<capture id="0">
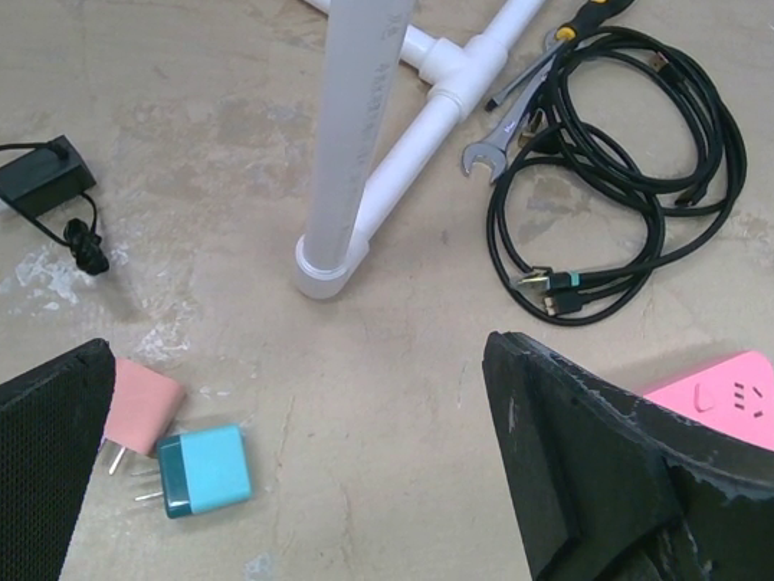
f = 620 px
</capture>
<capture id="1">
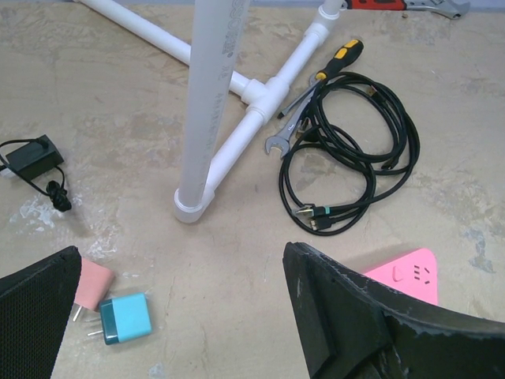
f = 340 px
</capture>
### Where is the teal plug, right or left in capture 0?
left

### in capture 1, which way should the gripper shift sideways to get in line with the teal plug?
left

